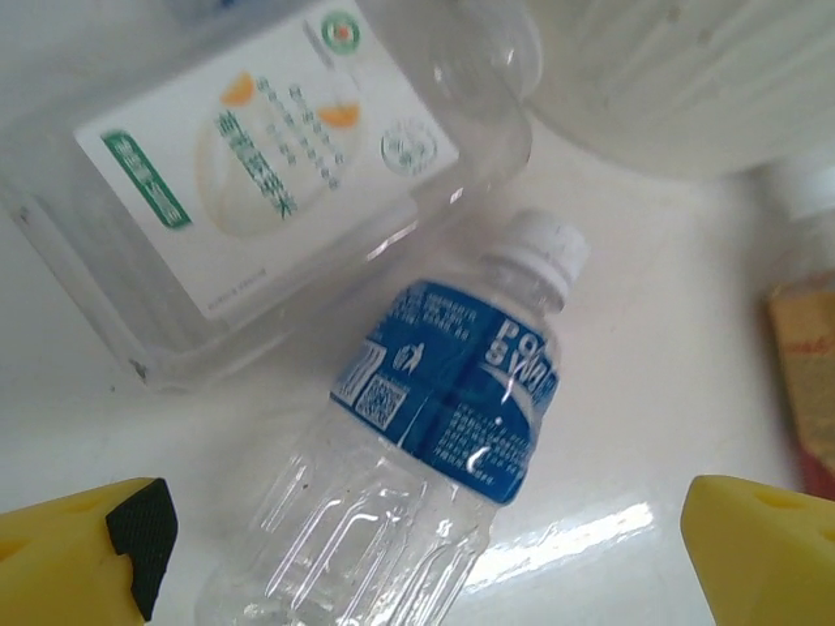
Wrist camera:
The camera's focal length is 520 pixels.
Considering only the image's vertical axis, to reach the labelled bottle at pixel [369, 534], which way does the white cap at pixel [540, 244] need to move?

down

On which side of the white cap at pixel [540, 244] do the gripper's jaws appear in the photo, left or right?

left

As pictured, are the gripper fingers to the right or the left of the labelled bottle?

right

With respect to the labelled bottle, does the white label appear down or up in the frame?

up

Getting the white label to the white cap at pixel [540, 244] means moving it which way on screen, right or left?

right

